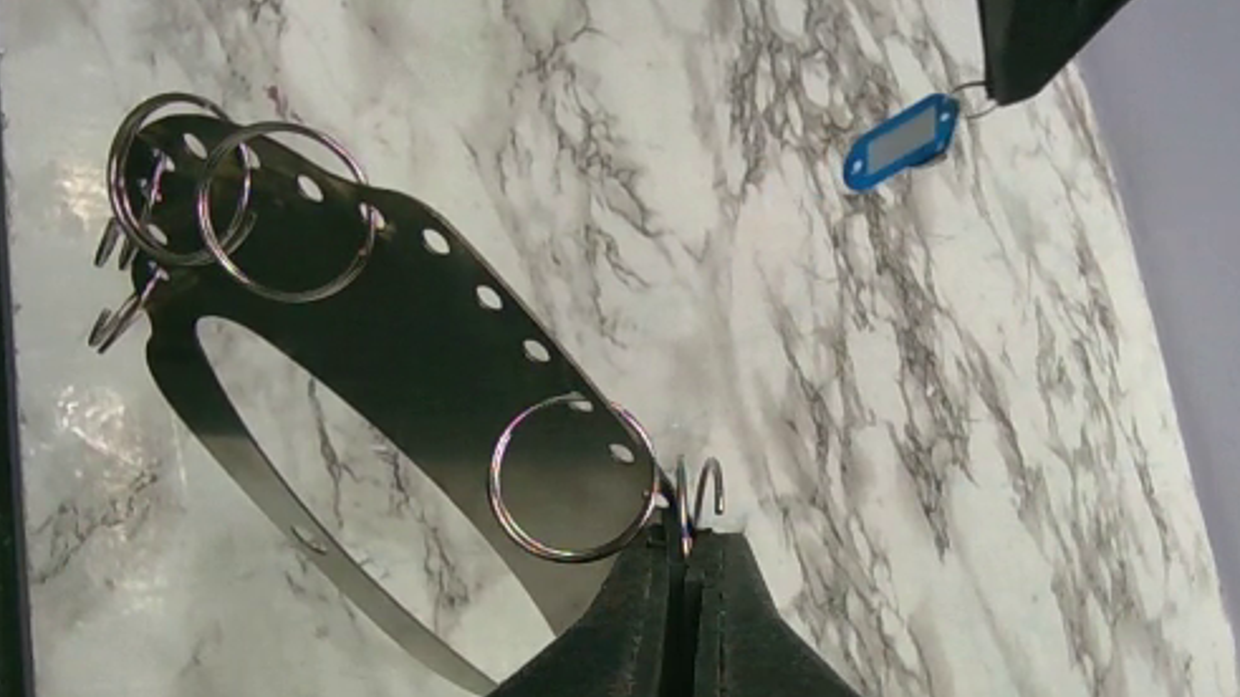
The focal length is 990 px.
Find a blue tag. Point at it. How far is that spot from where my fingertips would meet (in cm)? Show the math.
Where the fingertips would meet: at (701, 554), depth ~ 14.9 cm
Blue tag: at (915, 137), depth ~ 31.3 cm
Forward = object depth - fingertip depth = 31.3 - 14.9 = 16.4 cm
Right of the fingertips ~ 6.1 cm
Down from the fingertips ~ -11.0 cm
Distance = sqrt(forward**2 + right**2 + down**2) = sqrt(16.4**2 + 6.1**2 + (-11.0)**2) = 20.7 cm
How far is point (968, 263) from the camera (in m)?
0.590
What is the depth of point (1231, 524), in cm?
72.6
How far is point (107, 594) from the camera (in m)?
0.257
